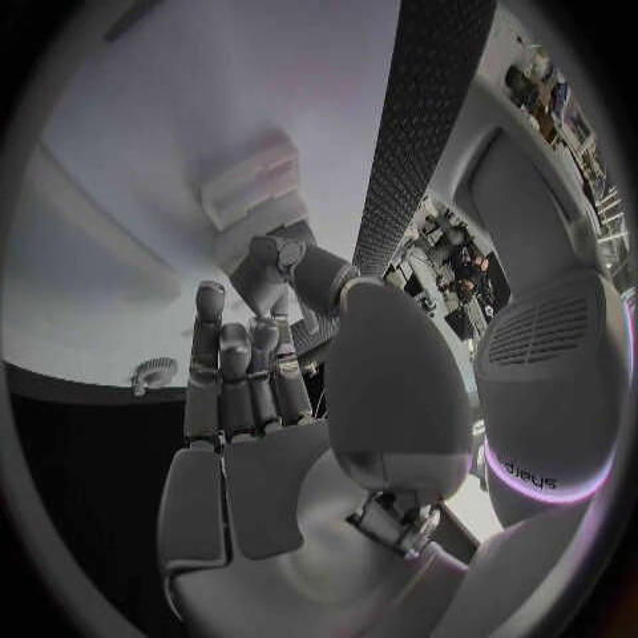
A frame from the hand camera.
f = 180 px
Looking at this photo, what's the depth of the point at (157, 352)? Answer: 16.9 cm.
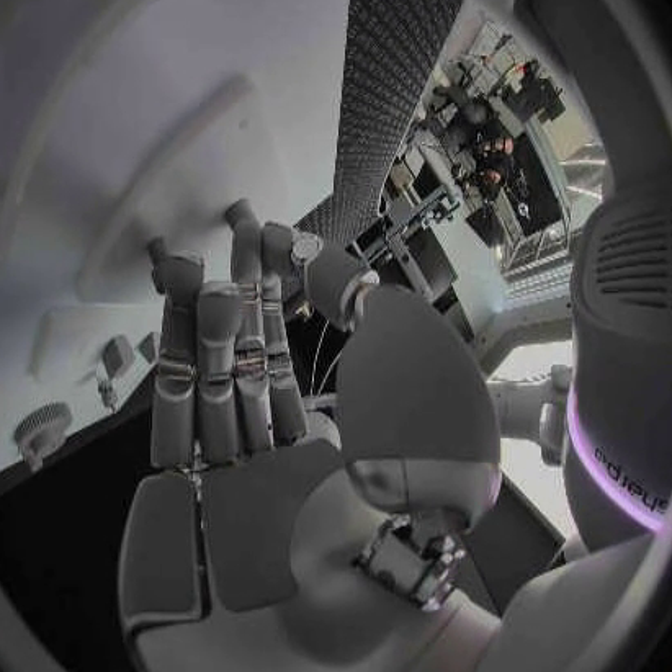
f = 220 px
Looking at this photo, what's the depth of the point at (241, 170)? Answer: 8.9 cm.
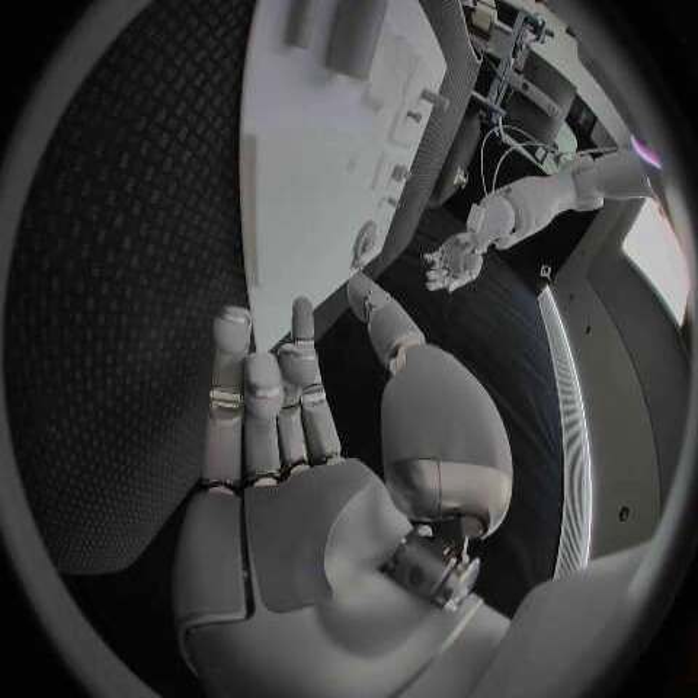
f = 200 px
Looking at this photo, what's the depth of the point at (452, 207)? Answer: 213.2 cm.
